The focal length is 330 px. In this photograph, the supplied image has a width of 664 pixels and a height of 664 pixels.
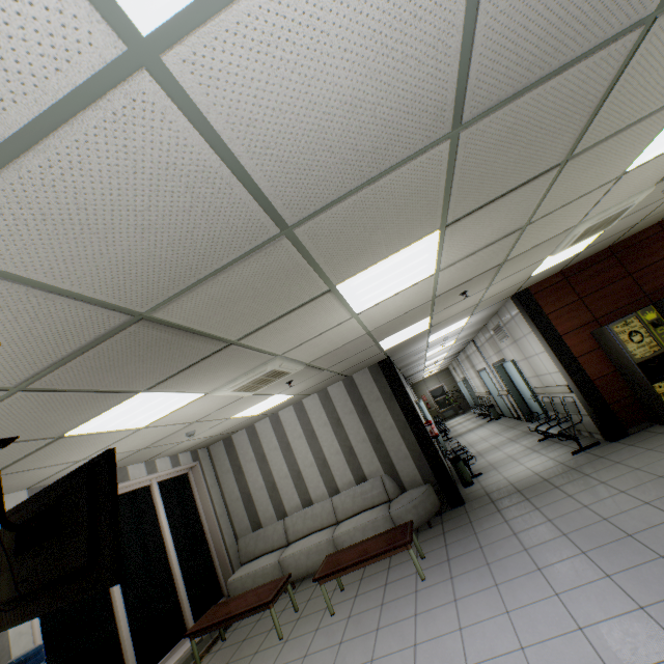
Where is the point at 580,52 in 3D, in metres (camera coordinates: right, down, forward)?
(1.17, -1.31, 1.56)

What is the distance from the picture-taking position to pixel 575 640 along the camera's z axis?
2.65m

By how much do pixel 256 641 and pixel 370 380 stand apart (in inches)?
190

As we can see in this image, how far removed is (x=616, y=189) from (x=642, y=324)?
3.43m

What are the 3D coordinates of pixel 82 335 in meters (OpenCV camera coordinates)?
(-1.42, 0.02, 1.89)

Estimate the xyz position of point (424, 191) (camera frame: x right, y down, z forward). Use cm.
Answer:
(58, -87, 206)

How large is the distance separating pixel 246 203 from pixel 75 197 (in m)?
0.63

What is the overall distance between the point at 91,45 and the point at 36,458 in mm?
4166

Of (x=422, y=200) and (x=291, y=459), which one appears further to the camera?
(x=291, y=459)

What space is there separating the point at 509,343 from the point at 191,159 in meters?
9.45

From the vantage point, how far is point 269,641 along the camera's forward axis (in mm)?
4855

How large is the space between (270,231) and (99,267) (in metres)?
0.81

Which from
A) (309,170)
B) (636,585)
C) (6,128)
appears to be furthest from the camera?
(636,585)

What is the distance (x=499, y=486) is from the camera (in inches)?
262

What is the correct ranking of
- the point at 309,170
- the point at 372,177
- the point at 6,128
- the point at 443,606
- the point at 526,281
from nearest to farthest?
the point at 6,128, the point at 309,170, the point at 372,177, the point at 443,606, the point at 526,281

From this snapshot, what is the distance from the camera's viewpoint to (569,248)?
5.34 metres

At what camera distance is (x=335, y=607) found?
494 cm

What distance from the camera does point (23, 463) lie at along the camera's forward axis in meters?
3.44

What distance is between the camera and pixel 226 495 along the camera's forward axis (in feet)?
25.8

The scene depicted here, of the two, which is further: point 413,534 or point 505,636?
point 413,534

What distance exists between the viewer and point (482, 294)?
577 cm

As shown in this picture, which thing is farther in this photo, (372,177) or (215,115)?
(372,177)

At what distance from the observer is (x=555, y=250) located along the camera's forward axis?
16.3ft
